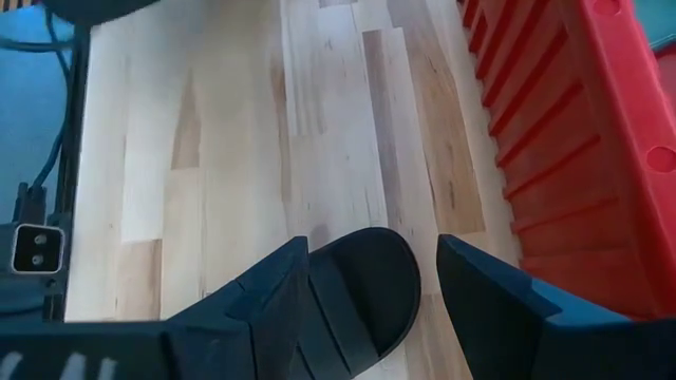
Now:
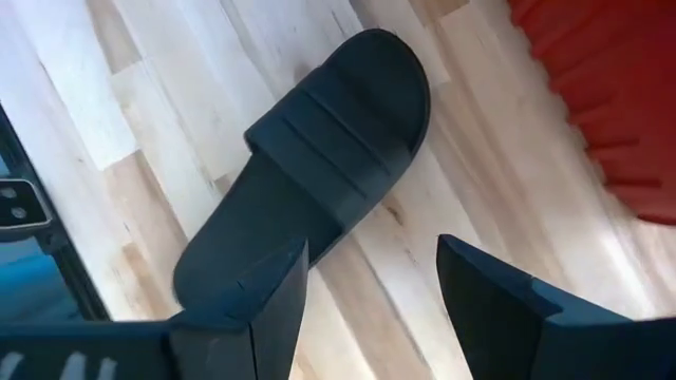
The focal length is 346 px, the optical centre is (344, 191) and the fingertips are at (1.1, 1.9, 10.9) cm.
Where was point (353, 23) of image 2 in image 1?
[380, 212]
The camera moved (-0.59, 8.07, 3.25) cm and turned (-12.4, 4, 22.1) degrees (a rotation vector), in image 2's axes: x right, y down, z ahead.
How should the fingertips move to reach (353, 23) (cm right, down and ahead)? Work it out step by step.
Match in image 1: (380, 212)
Lens distortion: small
Corrected for the turn = (380, 212) rotated by (12.4, -4, -22.1) degrees = (347, 128)
Parallax in y = 128 - 23 = 105 px
Pixels from centre = 128 - 191 = -63 px
Depth = (focal length * move down - pixels from centre * move ahead) / parallax = (346 * 8.07 - (-63) * 3.25) / 105 = (2792.22 - (-204.75)) / 105 = 2996.97 / 105 = 28.5 cm
Right of the camera = (x - centre x) * depth / focal length = (353 - 344) * 28.5 / 346 = 0.7 cm
Down from the camera = (y - centre y) * depth / focal length = (23 - 191) * 28.5 / 346 = -13.8 cm
From the fingertips = (right, down, depth) - fingertips = (0.7, -13.8, 28.5) - (1.1, 1.9, 10.9) = (-0.4, -15.7, 17.6) cm
Between the fingers? no
